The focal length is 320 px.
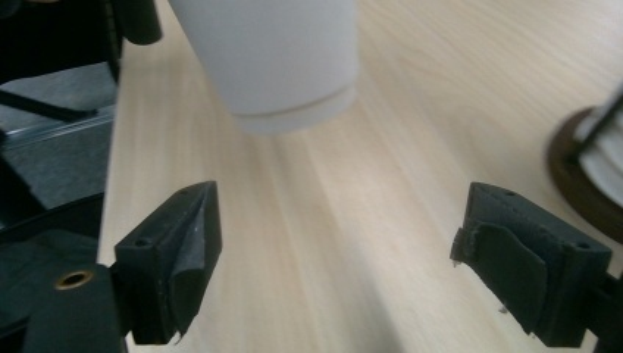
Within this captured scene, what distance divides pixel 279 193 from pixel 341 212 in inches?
1.60

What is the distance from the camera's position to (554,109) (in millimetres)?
224

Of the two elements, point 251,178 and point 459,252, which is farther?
point 251,178

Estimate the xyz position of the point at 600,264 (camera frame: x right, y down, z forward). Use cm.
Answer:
(5.7, 1.7, 6.3)

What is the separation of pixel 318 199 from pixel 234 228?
0.172 ft

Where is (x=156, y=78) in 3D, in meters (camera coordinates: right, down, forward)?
(-0.137, -0.087, 0.283)

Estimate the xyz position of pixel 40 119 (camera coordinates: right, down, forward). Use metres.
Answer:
(-0.998, -0.208, 1.170)

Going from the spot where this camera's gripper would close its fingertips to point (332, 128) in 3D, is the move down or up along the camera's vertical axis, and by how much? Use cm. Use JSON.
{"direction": "up", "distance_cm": 4.1}

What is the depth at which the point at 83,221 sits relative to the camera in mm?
391

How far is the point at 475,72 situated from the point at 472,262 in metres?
0.214

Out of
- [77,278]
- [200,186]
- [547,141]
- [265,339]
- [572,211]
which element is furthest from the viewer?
[547,141]

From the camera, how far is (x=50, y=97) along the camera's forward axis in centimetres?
127.3

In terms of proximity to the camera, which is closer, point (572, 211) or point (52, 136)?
point (572, 211)

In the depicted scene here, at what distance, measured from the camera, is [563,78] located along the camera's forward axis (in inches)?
9.56

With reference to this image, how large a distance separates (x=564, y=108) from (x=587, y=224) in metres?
0.096

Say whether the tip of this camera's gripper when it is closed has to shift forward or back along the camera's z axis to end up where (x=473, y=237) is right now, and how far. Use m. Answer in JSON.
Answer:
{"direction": "back", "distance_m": 0.022}

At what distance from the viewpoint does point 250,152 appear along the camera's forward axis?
0.223 m

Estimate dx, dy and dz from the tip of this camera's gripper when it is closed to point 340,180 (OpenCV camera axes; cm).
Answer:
(1.0, -0.4, 9.0)

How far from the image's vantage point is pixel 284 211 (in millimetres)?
192

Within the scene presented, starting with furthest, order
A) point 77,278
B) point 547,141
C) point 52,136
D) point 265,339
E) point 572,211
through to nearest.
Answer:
point 52,136 > point 547,141 > point 572,211 > point 265,339 > point 77,278

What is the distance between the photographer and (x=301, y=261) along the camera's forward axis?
172 mm

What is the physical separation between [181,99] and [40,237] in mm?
223

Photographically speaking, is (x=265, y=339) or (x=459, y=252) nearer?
(x=459, y=252)

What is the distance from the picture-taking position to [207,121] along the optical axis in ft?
0.806

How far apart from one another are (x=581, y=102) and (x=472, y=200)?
0.679 ft

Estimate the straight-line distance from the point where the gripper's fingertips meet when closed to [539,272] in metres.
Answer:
0.062

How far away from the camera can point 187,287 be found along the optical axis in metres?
0.072
